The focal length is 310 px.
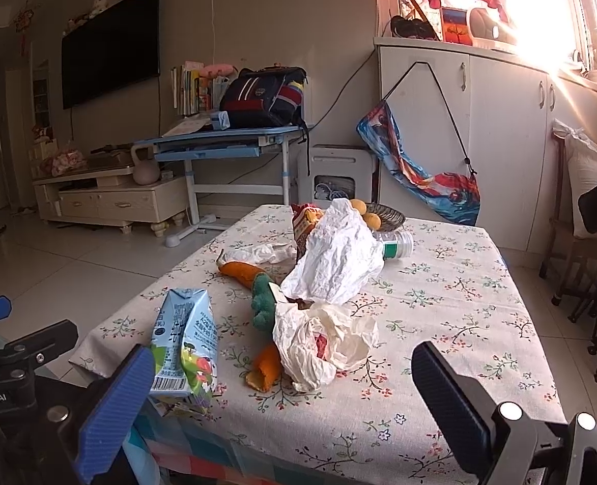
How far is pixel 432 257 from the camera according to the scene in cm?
46.3

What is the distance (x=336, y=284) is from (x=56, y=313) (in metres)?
1.31

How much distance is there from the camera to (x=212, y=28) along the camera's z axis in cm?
148.8

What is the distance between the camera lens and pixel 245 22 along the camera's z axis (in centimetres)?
143.2

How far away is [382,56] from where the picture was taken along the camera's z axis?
1142 mm

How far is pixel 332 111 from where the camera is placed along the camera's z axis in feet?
4.97

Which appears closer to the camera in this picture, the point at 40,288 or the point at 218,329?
the point at 218,329

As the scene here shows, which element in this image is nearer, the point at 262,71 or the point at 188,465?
the point at 188,465

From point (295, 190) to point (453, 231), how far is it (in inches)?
42.78

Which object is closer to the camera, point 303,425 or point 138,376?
point 138,376

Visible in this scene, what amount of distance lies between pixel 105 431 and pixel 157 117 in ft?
7.13

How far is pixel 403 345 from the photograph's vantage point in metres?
0.29

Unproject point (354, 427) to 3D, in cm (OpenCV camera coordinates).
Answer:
(4.3, 13.6, 20.0)

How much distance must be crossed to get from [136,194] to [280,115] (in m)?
0.98

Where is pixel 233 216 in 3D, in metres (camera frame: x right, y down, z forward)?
(-0.392, -0.160, 1.881)

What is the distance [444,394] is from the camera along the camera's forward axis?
3.18 inches

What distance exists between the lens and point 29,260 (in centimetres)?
151.9

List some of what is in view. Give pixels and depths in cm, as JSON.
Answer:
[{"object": "floral cloth", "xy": [460, 326], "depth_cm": 30.3}, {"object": "green toy", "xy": [264, 306], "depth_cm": 27.6}, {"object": "blue milk carton", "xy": [183, 341], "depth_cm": 24.2}, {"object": "bottle", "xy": [394, 245], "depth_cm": 42.7}]
